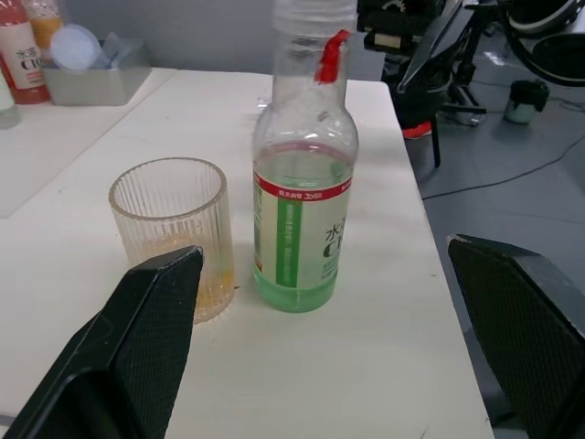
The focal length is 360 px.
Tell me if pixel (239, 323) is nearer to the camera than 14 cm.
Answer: Nope.
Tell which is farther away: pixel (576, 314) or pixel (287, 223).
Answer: pixel (287, 223)
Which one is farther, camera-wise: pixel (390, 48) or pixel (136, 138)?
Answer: pixel (136, 138)
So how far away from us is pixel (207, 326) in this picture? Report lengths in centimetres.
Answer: 24.9
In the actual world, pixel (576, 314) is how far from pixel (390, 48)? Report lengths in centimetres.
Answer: 27.1
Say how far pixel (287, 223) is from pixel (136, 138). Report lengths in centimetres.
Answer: 33.4
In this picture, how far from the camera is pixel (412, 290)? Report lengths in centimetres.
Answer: 27.8
